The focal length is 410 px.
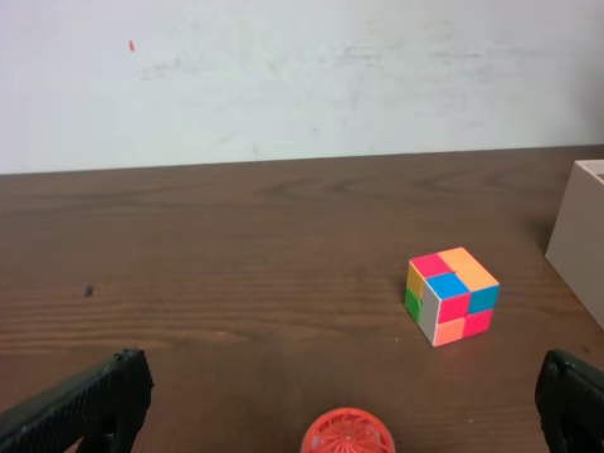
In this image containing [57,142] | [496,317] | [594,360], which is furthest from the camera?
[57,142]

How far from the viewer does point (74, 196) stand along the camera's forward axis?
1.836 feet

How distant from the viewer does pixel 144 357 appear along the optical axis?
100 millimetres

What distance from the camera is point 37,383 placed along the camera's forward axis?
30.7 centimetres

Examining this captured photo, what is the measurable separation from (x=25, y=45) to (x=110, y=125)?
0.416ft

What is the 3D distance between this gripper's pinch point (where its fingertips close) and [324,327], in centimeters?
24.0

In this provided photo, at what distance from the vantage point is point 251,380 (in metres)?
0.29

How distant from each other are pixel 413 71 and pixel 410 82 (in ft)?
0.05

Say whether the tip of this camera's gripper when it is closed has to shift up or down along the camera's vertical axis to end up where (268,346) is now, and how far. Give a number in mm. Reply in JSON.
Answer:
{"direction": "down", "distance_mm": 59}

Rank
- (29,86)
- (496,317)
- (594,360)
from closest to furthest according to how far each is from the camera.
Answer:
1. (594,360)
2. (496,317)
3. (29,86)

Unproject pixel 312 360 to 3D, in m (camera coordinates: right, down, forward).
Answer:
(0.009, 0.099, 0.303)

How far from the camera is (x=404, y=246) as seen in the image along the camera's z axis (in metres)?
0.42

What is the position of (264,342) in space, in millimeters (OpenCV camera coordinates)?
(-28, 91, 321)

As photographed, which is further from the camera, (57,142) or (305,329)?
(57,142)

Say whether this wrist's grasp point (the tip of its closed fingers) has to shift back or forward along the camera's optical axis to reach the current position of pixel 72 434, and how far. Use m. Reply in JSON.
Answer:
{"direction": "back", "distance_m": 0.019}

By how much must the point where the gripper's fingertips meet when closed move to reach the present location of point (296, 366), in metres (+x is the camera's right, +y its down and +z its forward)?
(-0.011, 0.069, 0.205)

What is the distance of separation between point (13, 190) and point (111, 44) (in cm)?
24.1

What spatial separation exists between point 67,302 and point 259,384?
20.4 cm

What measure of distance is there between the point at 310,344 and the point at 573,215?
0.820 ft

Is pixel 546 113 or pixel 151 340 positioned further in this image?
pixel 546 113

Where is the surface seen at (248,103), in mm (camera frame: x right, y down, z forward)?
(-72, -169, 572)

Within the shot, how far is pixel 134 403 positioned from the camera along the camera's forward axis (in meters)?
0.09

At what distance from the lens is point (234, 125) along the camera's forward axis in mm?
587

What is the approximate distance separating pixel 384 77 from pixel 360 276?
0.31 metres

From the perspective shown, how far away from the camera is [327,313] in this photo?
342 millimetres

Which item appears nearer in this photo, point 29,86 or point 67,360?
point 67,360

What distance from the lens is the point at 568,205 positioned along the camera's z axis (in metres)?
0.34
